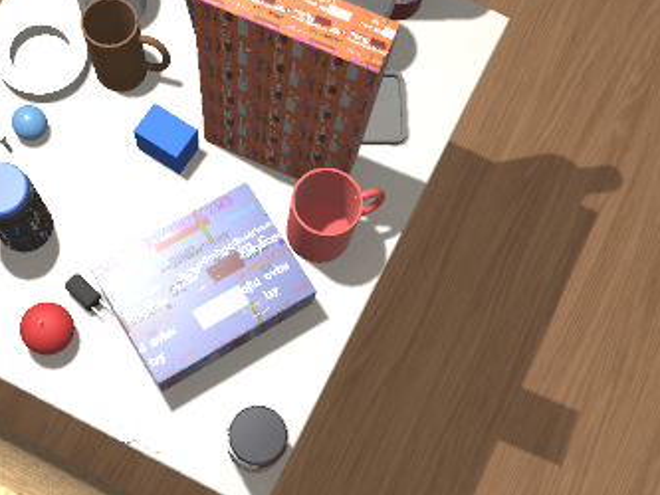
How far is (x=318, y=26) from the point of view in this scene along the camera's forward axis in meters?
0.815

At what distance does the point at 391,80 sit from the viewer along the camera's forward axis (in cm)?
115.6

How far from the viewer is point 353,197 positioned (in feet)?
3.348

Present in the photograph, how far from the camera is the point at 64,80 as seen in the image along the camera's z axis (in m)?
1.087

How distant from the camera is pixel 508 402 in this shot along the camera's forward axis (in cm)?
186.7

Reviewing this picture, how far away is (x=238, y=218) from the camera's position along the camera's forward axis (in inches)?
40.09

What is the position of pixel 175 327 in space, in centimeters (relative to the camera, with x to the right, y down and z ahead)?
(-17.3, 9.0, 97.2)

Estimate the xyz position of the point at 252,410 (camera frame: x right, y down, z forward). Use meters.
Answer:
(-0.080, 0.170, 0.897)

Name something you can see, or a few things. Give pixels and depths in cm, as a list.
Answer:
- mug [123,58]: 104.5 cm
- box [205,286]: 99.0 cm
- ball [28,121]: 104.8 cm

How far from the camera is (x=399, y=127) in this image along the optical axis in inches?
44.74

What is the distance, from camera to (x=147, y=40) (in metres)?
1.038
